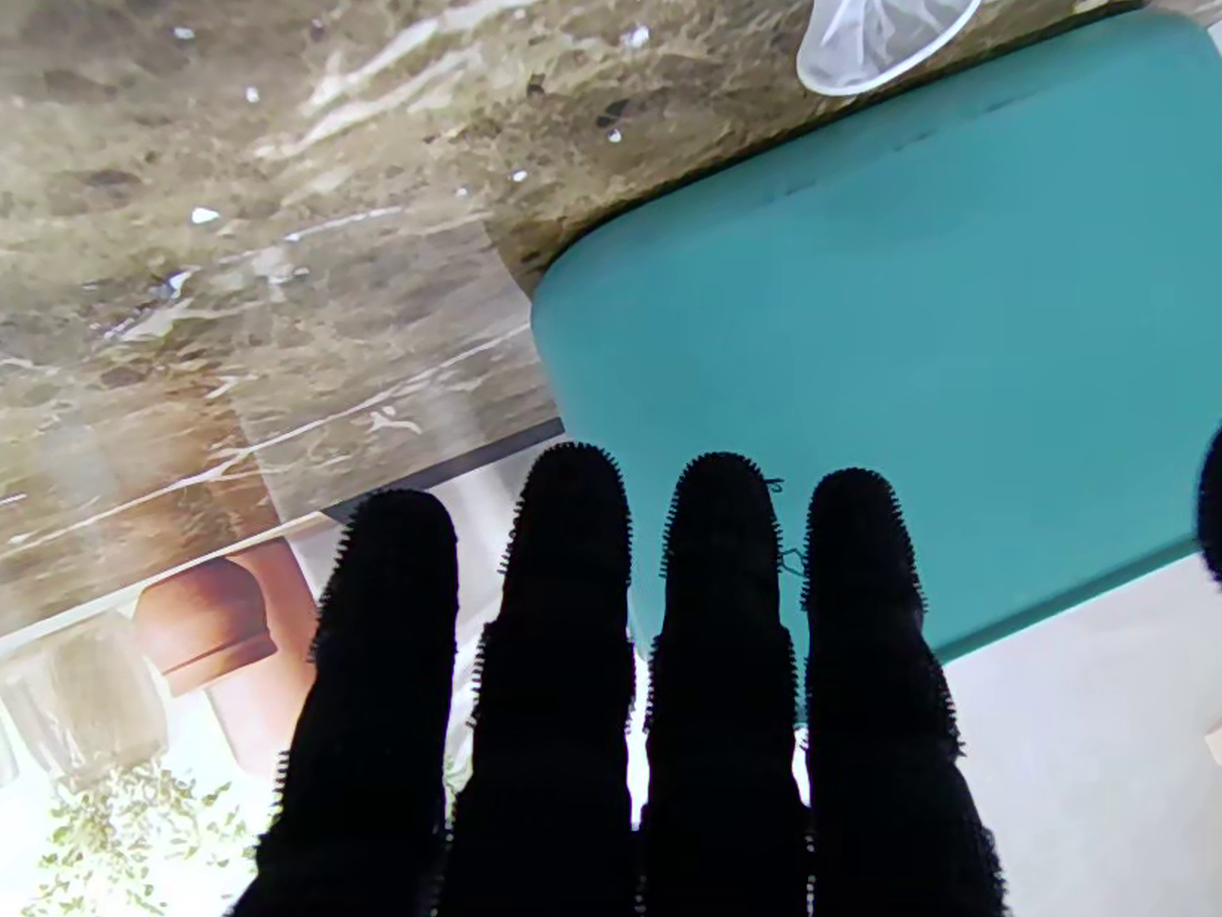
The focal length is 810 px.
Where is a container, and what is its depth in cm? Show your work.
Pixel: (955, 333)
Endpoints: (839, 120), (1051, 612)
Size in pixels = √((1051 − 839)² + (612 − 120)²) = 536 px
Actual size ≈ 14.5 cm
Depth = focal length × actual size / size in pixels = 810 × 14.5 / 536 = 21.9 cm
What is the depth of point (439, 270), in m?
0.218
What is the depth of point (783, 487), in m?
0.217
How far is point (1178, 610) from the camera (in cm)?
65.7
